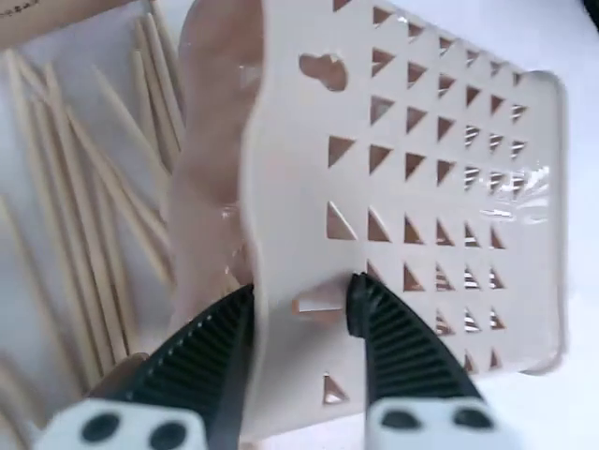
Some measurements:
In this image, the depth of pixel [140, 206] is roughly 19.4 cm.
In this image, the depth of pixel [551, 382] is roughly 26.1 cm.
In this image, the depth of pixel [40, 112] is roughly 18.3 cm.
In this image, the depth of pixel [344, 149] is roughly 14.0 cm.
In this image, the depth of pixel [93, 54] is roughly 18.9 cm.
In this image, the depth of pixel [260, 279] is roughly 12.0 cm.
